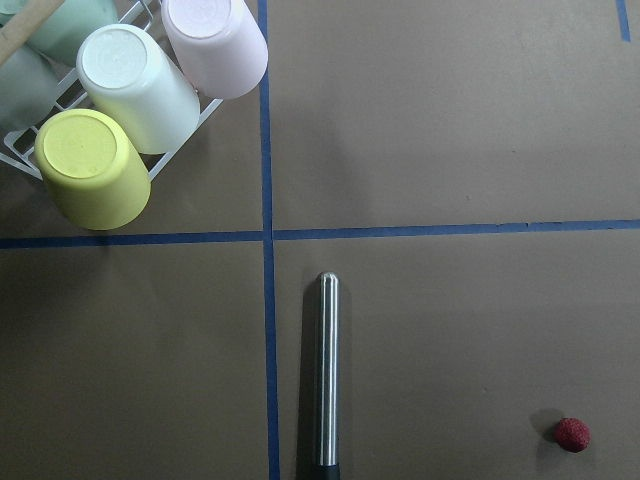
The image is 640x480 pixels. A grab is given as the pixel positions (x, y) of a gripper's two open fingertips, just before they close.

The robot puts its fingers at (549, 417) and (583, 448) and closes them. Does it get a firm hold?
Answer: Yes

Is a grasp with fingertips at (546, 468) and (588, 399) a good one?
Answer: Yes

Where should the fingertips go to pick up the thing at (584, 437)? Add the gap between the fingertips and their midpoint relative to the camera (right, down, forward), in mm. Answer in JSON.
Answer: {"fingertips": [[557, 465], [578, 402]], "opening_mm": 63, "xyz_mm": [237, 182, 444]}

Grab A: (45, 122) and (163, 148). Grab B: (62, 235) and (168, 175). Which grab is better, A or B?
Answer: A

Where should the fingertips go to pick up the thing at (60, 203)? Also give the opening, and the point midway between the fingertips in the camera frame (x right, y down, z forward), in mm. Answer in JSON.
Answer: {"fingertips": [[33, 186], [138, 127]], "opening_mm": 82, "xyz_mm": [-165, -61, 328]}

